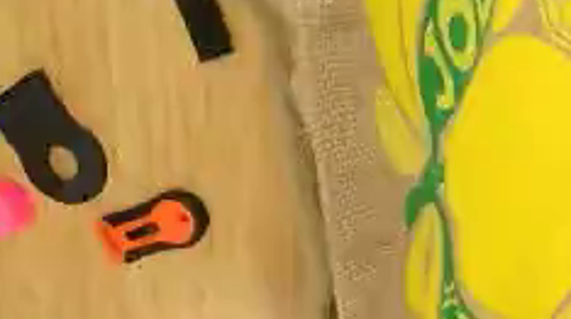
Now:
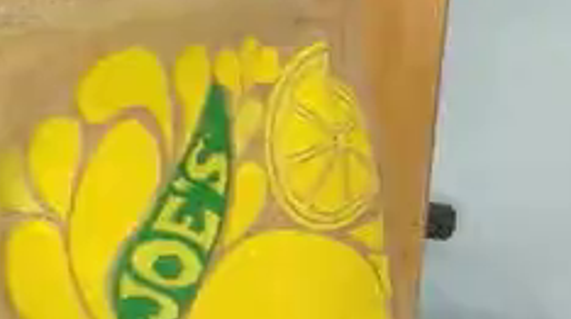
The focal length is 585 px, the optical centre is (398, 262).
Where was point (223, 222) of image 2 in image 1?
[493, 3]
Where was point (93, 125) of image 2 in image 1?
out of view
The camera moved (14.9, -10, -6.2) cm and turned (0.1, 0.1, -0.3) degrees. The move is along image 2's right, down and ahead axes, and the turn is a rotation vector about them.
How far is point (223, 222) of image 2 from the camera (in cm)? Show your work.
Same point in image 1: (493, 3)
Lens distortion: small
Without the rotation = (493, 3) rotated by (-0.1, -0.1, 0.3) degrees = (493, 5)
Disparity in x = 493 - 223 = 270 px
Pixels from centre = 493 - 398 = 95 px
Depth = (focal length * move right - pixels from centre * move ahead) / disparity = (585 * 14.9 - 95 * (-6.2)) / 270 = (8716.5 - (-589)) / 270 = 9305.5 / 270 = 34.5 cm
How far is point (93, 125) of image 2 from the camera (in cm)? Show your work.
Same point in image 1: out of view, so can't triangulate
Depth ~ 24.3 cm
